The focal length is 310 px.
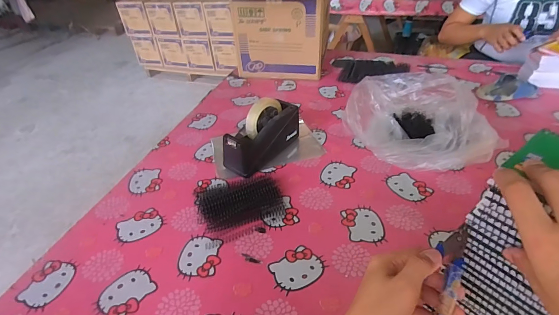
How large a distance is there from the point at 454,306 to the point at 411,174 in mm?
419

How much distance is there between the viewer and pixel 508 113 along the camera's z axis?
2.873 feet

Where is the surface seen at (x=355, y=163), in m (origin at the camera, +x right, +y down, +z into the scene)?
(0.177, 0.014, 0.731)

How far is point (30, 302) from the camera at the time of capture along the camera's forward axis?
0.504m

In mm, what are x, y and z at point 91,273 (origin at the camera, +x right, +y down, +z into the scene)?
(-325, 200, 544)

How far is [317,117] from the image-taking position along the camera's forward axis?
90.5cm

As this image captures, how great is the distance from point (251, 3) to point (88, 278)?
85.2 cm

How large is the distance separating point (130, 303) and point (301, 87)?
2.621 ft

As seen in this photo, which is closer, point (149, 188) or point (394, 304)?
point (394, 304)

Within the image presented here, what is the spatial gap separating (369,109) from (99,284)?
63.4cm

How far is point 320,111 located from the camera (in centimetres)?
92.8

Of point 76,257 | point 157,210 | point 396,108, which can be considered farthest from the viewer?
point 396,108

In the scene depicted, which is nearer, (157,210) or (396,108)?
(157,210)

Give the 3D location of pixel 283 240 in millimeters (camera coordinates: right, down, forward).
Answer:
(7, 151, 573)

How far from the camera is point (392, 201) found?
63.4 cm

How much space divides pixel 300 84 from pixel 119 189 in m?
0.654

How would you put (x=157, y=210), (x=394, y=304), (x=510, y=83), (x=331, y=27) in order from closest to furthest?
(x=394, y=304) → (x=157, y=210) → (x=510, y=83) → (x=331, y=27)

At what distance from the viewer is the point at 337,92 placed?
1015 millimetres

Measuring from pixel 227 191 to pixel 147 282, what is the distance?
0.229 meters

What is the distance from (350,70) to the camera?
3.669ft

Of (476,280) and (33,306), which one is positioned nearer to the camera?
(476,280)

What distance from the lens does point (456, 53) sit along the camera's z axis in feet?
6.868

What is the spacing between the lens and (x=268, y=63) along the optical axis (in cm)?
110.0
